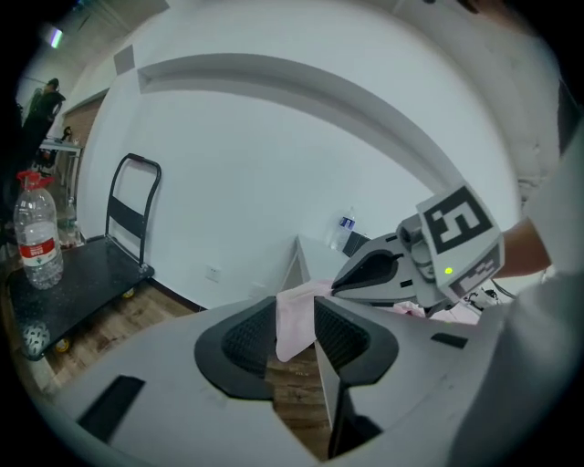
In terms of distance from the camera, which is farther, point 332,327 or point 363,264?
point 363,264

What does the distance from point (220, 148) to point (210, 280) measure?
2.304ft

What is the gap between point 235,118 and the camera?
0.53 metres

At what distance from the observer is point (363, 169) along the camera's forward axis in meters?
0.60

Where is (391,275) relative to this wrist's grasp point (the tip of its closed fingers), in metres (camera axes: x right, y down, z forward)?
(0.103, -0.003, 0.026)

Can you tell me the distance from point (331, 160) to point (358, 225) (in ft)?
1.14

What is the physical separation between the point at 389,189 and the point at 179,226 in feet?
3.75

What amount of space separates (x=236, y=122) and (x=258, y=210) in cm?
45.4

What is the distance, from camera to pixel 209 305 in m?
0.72

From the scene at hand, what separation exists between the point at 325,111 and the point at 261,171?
1.443ft

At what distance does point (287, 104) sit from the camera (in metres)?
0.53

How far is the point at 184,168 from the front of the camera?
22.02 inches

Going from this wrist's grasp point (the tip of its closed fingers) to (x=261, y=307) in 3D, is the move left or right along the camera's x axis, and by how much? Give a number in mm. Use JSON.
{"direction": "left", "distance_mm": 32}

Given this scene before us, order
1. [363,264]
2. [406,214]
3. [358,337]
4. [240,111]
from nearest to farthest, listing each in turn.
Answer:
[358,337], [363,264], [240,111], [406,214]

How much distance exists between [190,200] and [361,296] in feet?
2.62

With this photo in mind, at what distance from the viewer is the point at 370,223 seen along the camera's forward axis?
0.66 meters

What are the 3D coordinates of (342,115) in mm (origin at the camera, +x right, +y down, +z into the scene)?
(236, -584, 542)

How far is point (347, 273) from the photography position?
7.09 inches

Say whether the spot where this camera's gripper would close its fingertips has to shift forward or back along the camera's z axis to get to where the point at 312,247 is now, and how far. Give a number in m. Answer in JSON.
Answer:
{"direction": "forward", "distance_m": 0.398}

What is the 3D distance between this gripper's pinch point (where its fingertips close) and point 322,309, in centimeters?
2.0

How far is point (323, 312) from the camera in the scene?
3.77 inches

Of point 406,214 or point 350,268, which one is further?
point 406,214

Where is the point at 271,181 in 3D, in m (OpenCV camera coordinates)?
(-0.109, -0.231, 0.601)

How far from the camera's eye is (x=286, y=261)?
0.68 m

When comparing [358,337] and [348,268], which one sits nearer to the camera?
[358,337]

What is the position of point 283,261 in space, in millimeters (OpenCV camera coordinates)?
(-60, 146, 678)

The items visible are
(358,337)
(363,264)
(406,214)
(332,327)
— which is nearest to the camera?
(358,337)
